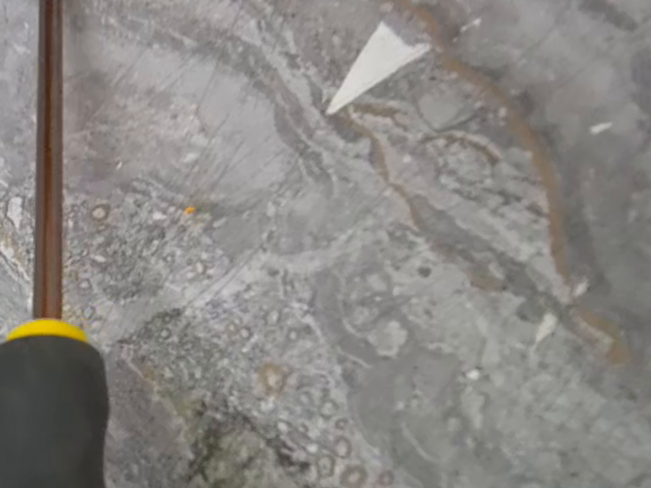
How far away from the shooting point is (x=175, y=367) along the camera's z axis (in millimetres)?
126

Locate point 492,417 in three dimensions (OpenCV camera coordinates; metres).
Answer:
(0.026, 0.028, 0.132)

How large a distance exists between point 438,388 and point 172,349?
0.150ft

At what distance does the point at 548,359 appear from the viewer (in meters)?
0.14

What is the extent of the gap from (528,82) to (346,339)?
0.05 m

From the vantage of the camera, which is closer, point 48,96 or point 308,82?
point 48,96

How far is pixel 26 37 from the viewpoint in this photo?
0.466 feet

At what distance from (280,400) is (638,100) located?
7.6 cm

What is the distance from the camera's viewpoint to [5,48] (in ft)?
0.46

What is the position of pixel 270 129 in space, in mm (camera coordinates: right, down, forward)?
(-11, -21, 142)

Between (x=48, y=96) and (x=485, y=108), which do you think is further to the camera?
(x=485, y=108)

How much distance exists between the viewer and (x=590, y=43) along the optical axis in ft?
0.50

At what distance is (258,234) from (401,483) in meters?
0.05

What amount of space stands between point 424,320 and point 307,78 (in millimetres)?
49

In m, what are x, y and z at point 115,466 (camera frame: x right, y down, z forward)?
(-0.037, 0.038, 0.120)

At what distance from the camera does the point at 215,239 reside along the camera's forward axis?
13.4cm

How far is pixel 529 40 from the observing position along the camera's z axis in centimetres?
15.2

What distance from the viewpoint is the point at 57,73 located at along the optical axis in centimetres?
12.8

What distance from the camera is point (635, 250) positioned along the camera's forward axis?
14.2 centimetres

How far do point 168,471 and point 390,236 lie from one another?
0.186 feet
